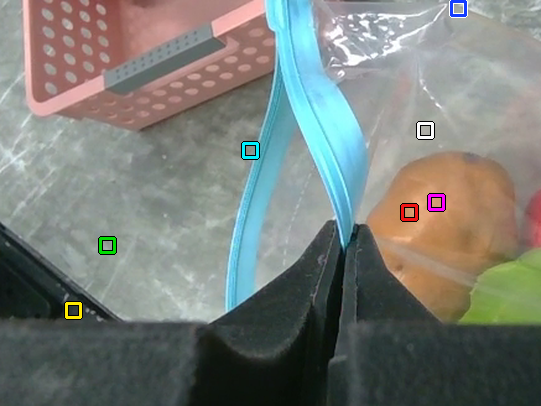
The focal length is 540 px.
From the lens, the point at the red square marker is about 0.231 metres away.
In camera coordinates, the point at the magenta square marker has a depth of 0.228 metres.
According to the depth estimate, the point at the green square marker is 0.435 metres from the camera.
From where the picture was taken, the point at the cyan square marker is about 0.378 metres away.
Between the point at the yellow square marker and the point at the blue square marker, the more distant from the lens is the point at the yellow square marker.
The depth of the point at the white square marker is 0.300 metres.
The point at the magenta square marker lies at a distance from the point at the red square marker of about 0.013 metres.
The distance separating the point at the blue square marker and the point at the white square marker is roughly 0.084 metres.
